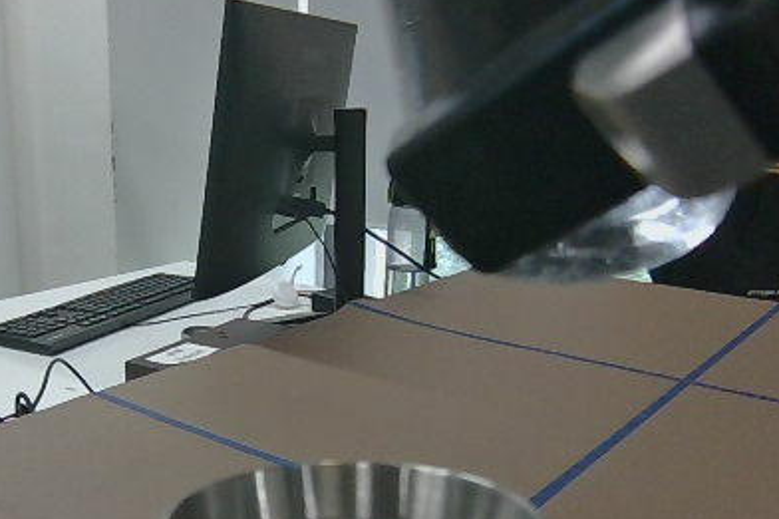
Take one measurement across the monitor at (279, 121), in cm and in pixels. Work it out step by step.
Actual size ~ 32.3 cm
Endpoints: (279, 8), (279, 263)
Size in the image = 263 - 8 = 255 px
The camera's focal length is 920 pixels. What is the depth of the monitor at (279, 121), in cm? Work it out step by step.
Depth = focal length * actual size / size in the image = 920 * 32.3 / 255 = 116.5 cm
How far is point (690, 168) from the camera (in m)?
0.091
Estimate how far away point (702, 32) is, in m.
0.083
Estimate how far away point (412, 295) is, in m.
1.220
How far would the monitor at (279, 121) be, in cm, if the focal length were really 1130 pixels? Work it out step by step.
Depth = focal length * actual size / size in the image = 1130 * 32.3 / 255 = 143.1 cm
